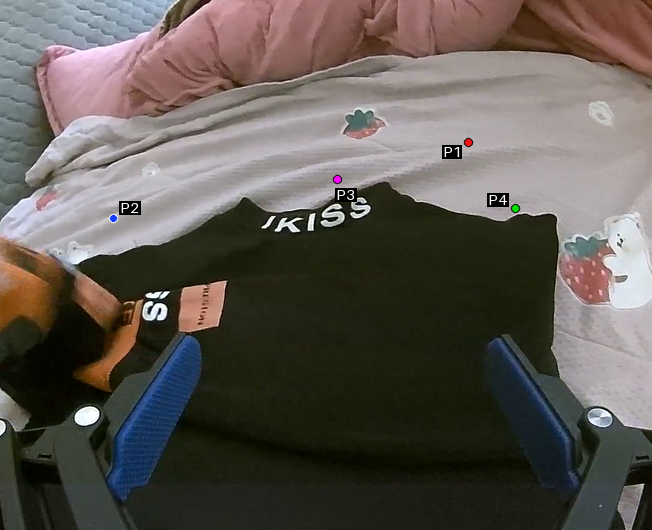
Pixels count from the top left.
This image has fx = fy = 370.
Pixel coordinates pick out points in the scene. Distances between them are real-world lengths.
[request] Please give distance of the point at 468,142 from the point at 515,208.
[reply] 9.8 centimetres
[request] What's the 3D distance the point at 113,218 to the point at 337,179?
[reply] 28.7 centimetres
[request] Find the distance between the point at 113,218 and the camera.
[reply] 40.9 centimetres
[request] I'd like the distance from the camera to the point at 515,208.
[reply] 26.8 centimetres
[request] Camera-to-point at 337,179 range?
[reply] 34.5 centimetres
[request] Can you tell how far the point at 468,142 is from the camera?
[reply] 33.0 centimetres
